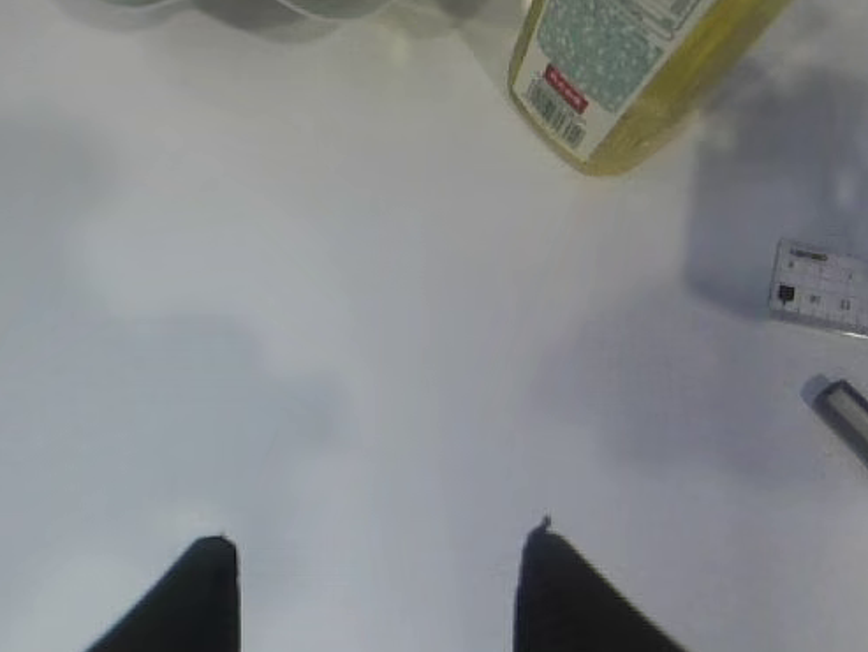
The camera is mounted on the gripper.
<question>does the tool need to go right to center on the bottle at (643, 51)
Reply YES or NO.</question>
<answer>YES</answer>
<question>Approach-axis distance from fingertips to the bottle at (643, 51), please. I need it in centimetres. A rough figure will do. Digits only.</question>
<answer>15</answer>
